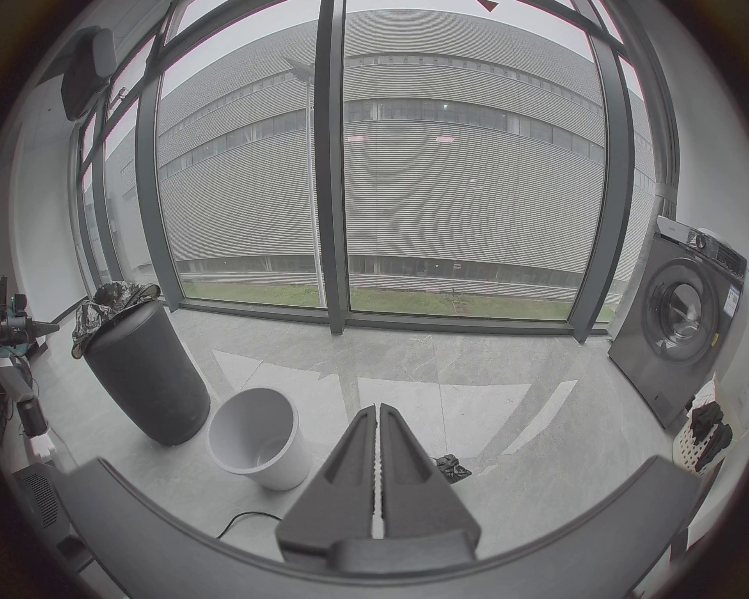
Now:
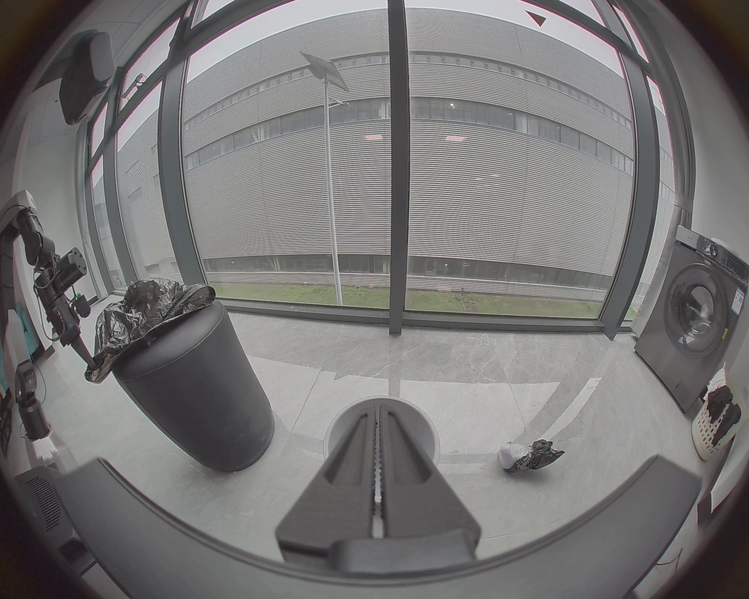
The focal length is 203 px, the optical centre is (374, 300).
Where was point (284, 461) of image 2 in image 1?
[209, 440]
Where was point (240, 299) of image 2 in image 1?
[208, 298]
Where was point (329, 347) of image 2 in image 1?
[273, 344]
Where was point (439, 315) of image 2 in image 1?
[385, 316]
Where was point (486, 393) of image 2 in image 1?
[411, 397]
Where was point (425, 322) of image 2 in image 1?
[369, 323]
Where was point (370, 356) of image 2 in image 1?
[307, 354]
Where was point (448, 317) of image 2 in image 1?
[393, 318]
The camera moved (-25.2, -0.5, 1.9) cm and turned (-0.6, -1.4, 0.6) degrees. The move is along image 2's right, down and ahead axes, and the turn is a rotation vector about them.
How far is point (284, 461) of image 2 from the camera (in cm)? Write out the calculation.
Match in image 1: (209, 440)
Lens distortion: too large to triangulate
Depth ≈ 43.8 cm
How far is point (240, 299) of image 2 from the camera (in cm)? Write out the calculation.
Match in image 1: (208, 298)
Lens distortion: too large to triangulate
Depth ≈ 121.4 cm
